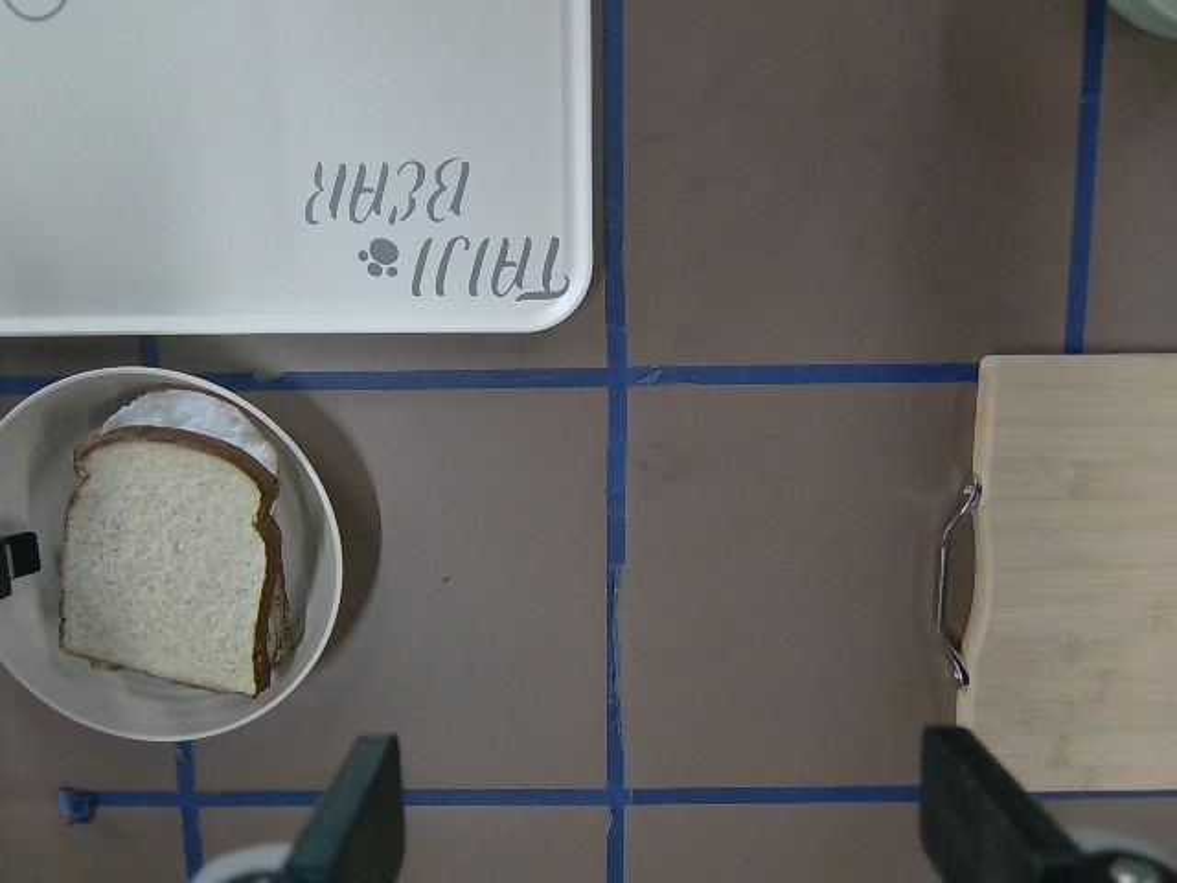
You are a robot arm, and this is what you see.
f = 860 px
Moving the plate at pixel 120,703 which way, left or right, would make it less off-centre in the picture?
right
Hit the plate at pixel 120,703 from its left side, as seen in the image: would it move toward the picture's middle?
yes
